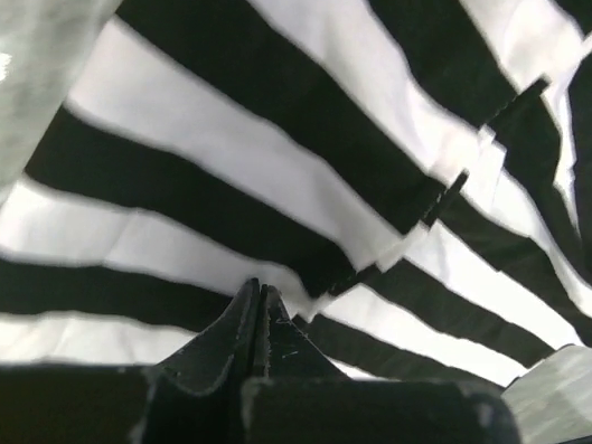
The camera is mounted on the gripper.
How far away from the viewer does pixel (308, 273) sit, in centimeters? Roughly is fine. The depth of pixel (308, 273) is 15 centimeters.
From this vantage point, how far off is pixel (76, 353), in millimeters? Relative to the camera, pixel (76, 353) sits at a depth of 135 millimeters.
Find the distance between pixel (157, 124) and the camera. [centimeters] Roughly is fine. Pixel (157, 124) lies at roughly 11 centimeters from the camera.
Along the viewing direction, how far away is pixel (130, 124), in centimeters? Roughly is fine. The z-distance from the camera to pixel (130, 124) is 10 centimeters.
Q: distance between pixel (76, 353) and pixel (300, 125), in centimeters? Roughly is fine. As the crow flies, pixel (76, 353) to pixel (300, 125) is 10 centimeters.
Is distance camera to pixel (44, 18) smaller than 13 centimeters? yep
